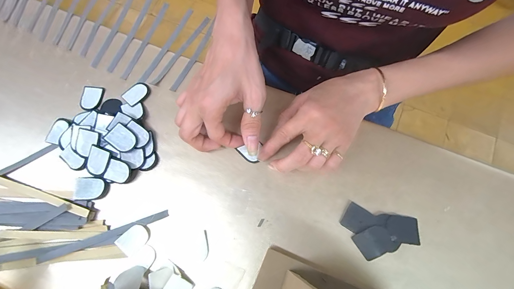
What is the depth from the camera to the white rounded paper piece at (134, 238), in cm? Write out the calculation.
Edges: (121, 250), (147, 227)
Real size across the line of sight ≈ 3.7 cm
Size in the image = √((147 - 121)² + (250 - 227)²) = 35 px
Focal length ≈ 230 px
Distance from the camera = focal length × real size / size in the image = 230 × 3.7 / 35 = 24.3 cm
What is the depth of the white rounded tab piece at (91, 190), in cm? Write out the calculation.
Edges: (74, 188), (109, 188)
Real size across the line of sight ≈ 4.0 cm
Size in the image = 109 - 74 = 35 px
Distance from the camera = focal length × real size / size in the image = 230 × 4.0 / 35 = 26.3 cm
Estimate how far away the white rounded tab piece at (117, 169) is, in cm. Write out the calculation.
Edges: (107, 168), (129, 176)
Real size across the line of sight ≈ 2.8 cm
Size in the image = √((129 - 107)² + (176 - 168)²) = 23 px
Distance from the camera = focal length × real size / size in the image = 230 × 2.8 / 23 = 28.0 cm
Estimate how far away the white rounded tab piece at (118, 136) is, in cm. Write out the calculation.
Edges: (110, 129), (132, 148)
Real size across the line of sight ≈ 3.4 cm
Size in the image = √((132 - 110)² + (148 - 129)²) = 29 px
Distance from the camera = focal length × real size / size in the image = 230 × 3.4 / 29 = 27.0 cm
